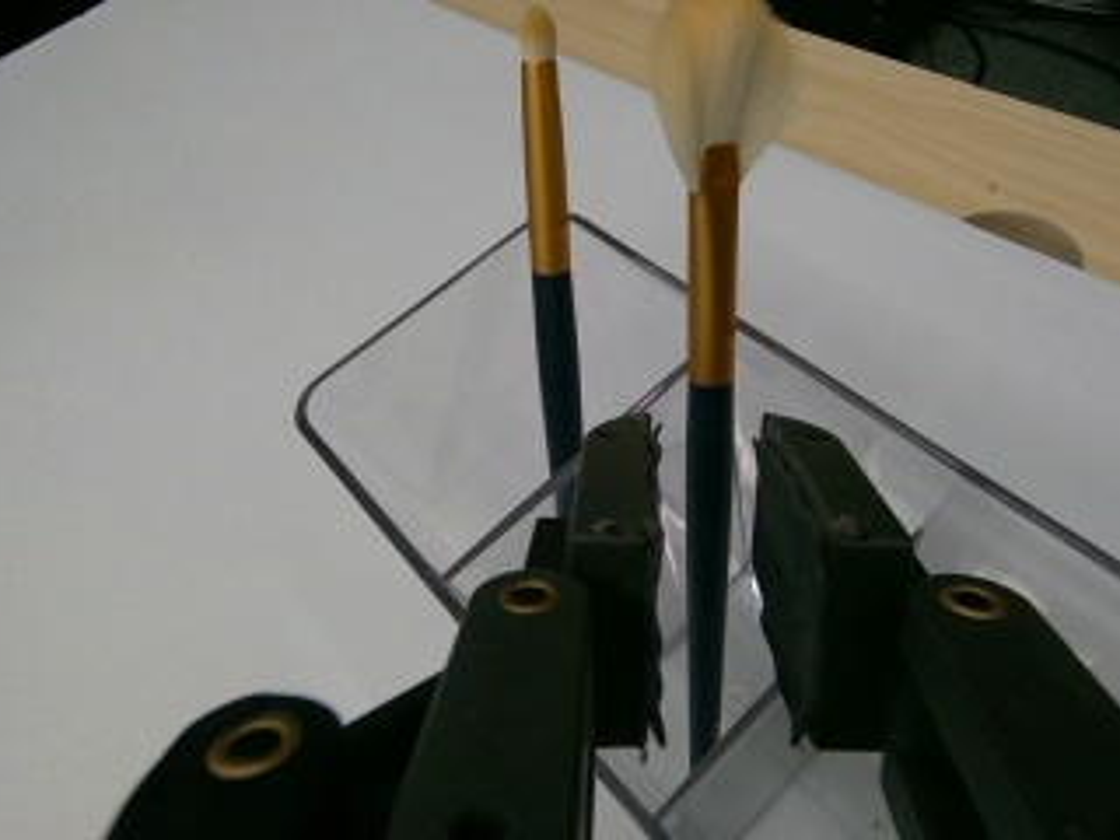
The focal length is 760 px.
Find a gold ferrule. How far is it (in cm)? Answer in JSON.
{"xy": [715, 201], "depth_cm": 8.6}
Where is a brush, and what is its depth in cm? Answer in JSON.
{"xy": [708, 127], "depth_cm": 8.3}
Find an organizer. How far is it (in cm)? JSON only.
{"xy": [421, 411], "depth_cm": 14.3}
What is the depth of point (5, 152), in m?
0.406
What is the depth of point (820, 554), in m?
0.074
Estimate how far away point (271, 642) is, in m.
0.215
